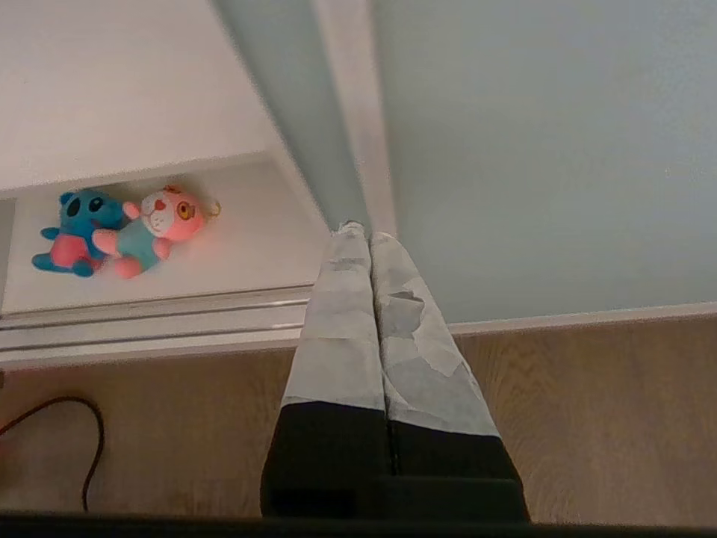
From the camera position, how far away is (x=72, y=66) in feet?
1.513

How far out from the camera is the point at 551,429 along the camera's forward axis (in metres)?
0.859

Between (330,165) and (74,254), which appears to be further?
(74,254)

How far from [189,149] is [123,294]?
23.07 inches

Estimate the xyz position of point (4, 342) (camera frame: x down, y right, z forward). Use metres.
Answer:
(0.147, -0.707, 0.896)

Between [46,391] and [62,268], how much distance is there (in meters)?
0.275

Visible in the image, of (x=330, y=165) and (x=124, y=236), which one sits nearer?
(x=330, y=165)

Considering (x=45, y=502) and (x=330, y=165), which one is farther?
(x=45, y=502)

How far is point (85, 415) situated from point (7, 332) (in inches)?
9.02

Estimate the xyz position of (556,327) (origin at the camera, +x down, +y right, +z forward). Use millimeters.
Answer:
(106, 355, 894)

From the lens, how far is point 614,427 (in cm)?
85.6

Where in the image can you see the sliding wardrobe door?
(587, 149)

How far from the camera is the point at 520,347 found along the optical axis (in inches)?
35.46

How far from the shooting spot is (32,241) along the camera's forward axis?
944mm

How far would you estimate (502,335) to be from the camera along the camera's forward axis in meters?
0.908

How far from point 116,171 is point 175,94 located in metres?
0.091

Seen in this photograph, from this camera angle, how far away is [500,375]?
34.97 inches

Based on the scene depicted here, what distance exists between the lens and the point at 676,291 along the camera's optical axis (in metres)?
0.760
